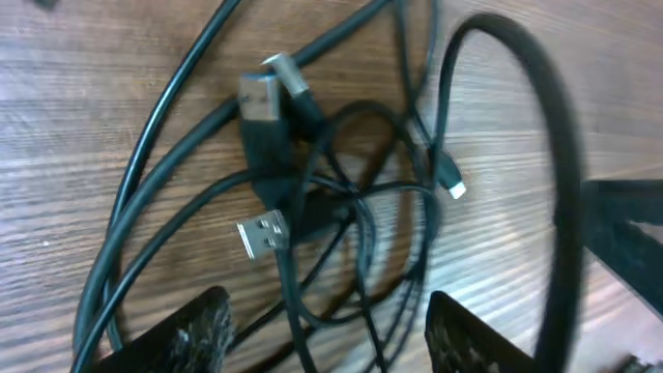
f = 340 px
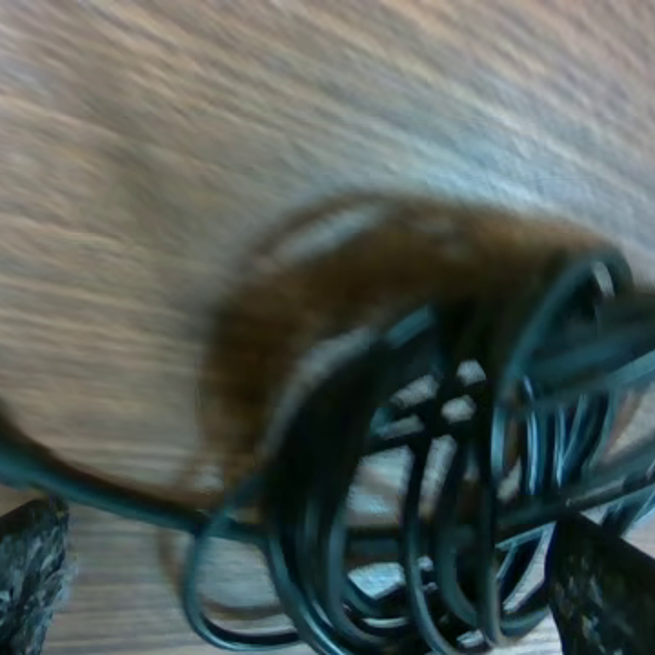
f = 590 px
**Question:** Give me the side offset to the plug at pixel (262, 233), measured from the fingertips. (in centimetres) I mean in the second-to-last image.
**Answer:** Left: 2.0 cm

